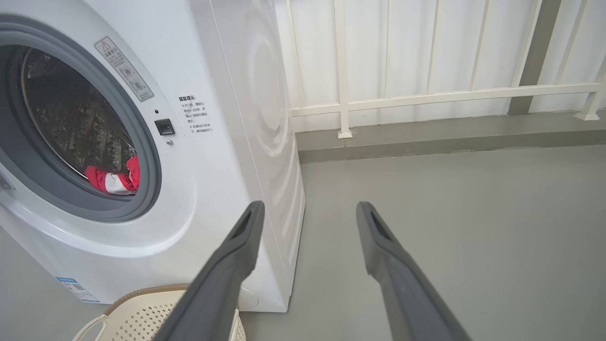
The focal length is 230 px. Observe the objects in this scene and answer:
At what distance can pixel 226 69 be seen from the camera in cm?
30.5

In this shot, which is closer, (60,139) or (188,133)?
(188,133)

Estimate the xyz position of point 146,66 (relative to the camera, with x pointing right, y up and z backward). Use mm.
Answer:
(-182, 145, -267)

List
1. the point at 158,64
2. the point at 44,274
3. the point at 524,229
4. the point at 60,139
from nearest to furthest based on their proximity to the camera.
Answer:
the point at 158,64
the point at 60,139
the point at 524,229
the point at 44,274

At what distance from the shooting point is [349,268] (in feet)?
2.16

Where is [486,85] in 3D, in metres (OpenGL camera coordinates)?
(0.916, 0.518, -1.115)

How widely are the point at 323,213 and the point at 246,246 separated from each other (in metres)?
0.80

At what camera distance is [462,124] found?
120.3 cm

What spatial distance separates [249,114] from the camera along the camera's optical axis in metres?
0.38

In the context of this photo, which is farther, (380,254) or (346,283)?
(346,283)

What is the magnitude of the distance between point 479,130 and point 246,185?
1.25 meters

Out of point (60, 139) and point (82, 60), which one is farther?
point (60, 139)

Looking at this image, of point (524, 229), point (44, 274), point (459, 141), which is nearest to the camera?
point (524, 229)

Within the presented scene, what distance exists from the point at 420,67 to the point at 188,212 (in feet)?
4.06

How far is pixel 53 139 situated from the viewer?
49.7 cm

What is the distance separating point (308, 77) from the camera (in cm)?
122.3

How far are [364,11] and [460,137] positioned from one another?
73.3cm

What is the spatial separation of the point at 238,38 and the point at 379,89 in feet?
3.40

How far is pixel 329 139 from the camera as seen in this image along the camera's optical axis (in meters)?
1.28

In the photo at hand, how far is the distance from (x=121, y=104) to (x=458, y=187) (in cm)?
102.7

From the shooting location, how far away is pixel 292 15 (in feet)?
3.57

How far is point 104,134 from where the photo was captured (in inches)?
27.14

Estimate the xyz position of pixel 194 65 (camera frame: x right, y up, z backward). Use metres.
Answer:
(-0.122, 0.142, -0.262)
